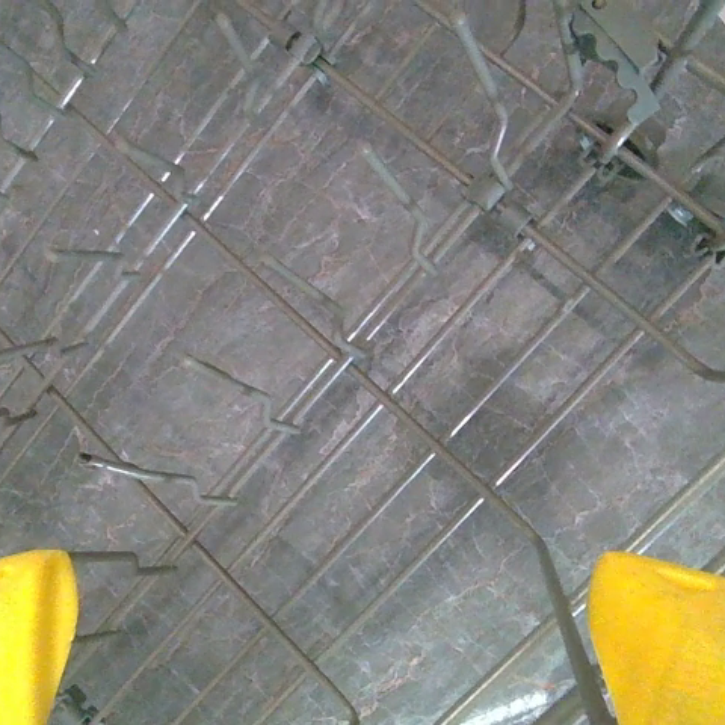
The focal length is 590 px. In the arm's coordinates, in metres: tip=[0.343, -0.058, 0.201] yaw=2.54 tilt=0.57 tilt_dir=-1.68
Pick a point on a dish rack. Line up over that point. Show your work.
Dish rack: pixel (231, 290)
Going straight down, the gripper lands at: (449, 449)
Gap right in the image: about -0.108 m
Gap up in the image: about 0.078 m
Image right, in the arm's axes = (cos(yaw), sin(yaw)) = (cos(2.54), sin(2.54)) = (-0.824, 0.566)
Image up, in the arm's axes = (-sin(yaw), cos(yaw)) = (-0.566, -0.824)
Move = gap right * image right + gap up * image up = -0.108 * (-0.824, 0.566) + 0.078 * (-0.566, -0.824) = (0.045, -0.125) m
New position = tip + move = (0.343, -0.058) + (0.045, -0.125) = (0.388, -0.183) m
Distance to move = sqrt(0.045^2 + (-0.125)^2) = 0.133 m
Lined up already (within 0.02 m)? 0.133 >= 0.02, so no
